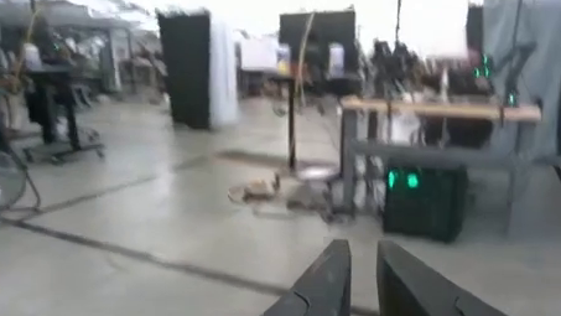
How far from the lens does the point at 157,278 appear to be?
7.012ft

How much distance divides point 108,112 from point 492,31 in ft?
16.23

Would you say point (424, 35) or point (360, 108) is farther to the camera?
point (424, 35)

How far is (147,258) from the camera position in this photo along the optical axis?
2.36 metres

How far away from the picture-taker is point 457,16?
388.2 centimetres

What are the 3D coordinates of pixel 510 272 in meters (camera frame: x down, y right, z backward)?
(0.620, 1.258, -2.031)

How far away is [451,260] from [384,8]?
2.91 meters

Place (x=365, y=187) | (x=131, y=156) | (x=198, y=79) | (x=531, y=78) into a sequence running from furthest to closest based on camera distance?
(x=198, y=79) → (x=131, y=156) → (x=531, y=78) → (x=365, y=187)

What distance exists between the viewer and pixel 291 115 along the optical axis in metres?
3.48

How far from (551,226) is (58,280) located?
3058 millimetres

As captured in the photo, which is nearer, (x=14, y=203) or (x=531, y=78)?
(x=14, y=203)

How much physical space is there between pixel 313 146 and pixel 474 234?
220.7 centimetres

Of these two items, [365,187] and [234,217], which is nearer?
[234,217]

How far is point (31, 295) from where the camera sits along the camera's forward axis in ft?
6.62

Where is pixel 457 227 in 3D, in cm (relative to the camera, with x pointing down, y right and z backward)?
(43.8, 112.4, -242.1)

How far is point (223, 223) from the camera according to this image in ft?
9.21

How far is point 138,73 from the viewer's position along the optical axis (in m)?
5.88

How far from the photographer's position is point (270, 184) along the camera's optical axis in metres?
3.61

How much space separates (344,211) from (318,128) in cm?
234.2

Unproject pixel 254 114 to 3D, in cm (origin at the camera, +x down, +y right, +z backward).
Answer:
(-64.9, -37.2, -624.6)

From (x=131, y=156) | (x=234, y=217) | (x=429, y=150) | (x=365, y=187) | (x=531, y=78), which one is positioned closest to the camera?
(x=429, y=150)

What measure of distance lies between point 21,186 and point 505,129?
3464mm

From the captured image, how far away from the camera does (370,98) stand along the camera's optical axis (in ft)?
9.14
